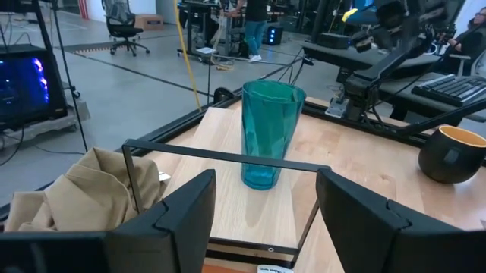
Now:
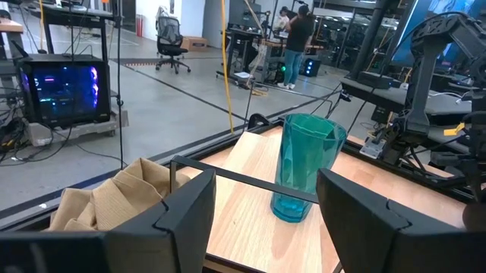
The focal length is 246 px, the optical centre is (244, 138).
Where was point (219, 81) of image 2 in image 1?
[181, 59]
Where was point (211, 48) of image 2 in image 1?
[168, 25]
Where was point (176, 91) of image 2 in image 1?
[137, 75]
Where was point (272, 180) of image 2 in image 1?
[240, 152]
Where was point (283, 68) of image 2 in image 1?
[246, 39]
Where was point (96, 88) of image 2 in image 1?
[44, 81]
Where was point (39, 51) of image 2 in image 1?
out of view
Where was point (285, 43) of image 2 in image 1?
[245, 12]
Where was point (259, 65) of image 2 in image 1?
[221, 38]
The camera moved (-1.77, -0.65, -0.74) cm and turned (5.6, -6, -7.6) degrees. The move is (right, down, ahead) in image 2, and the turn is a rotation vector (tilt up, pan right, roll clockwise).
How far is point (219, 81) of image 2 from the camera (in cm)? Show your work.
Match in image 1: (181, 59)
Lens distortion: small
Without the rotation = (181, 59) rotated by (-5.6, 6, 7.6) degrees = (218, 80)
Disparity in x = 218 - 219 = -1 px, too small to triangulate
Depth ~ 467.5 cm
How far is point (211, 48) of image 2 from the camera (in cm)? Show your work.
Match in image 1: (168, 25)
Lens distortion: small
Without the rotation = (168, 25) rotated by (-5.6, 6, 7.6) degrees = (211, 48)
Disparity in x = 211 - 211 = 0 px, too small to triangulate
Depth ~ 622.9 cm
